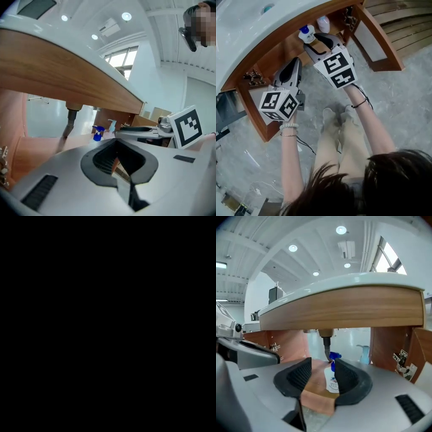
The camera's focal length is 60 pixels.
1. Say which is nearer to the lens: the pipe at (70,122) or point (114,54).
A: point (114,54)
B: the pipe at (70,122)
B: the pipe at (70,122)
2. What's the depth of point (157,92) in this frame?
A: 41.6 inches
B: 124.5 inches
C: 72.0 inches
C: 72.0 inches
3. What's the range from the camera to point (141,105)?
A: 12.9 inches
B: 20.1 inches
A: 12.9 inches
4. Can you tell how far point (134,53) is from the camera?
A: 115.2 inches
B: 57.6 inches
A: 115.2 inches
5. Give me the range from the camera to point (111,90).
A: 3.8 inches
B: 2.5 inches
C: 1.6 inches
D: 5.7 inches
D: 5.7 inches
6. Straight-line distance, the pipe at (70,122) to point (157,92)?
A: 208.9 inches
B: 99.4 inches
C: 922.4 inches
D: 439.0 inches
B: 99.4 inches
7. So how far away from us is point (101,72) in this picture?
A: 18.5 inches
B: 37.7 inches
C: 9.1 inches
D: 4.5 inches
D: 4.5 inches
